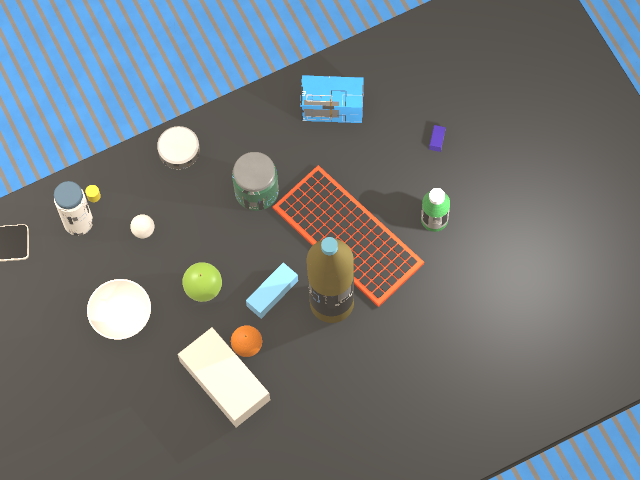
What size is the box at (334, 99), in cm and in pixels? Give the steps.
True size ≈ 12.4 cm
Edges: (301, 98), (362, 100)
Apparent size = √((362 − 301)² + (100 − 98)²) = 61 px
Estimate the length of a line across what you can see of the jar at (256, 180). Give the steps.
True size ≈ 8.9 cm
Edges: (233, 184), (277, 178)
Apparent size = √((277 − 233)² + (184 − 178)²) = 44 px
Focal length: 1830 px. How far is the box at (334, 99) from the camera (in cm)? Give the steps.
Distance = focal length × true size / apparent size = 1830 × 12.4 / 61 = 372.0 cm
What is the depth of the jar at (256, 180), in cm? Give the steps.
Distance = focal length × true size / apparent size = 1830 × 8.9 / 44 = 370.2 cm
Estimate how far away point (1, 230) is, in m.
3.705
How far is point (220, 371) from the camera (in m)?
3.542
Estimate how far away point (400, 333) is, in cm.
361.5
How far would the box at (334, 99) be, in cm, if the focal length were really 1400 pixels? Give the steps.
Distance = focal length × true size / apparent size = 1400 × 12.4 / 61 = 284.6 cm
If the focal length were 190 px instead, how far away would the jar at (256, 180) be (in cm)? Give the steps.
Distance = focal length × true size / apparent size = 190 × 8.9 / 44 = 38.4 cm
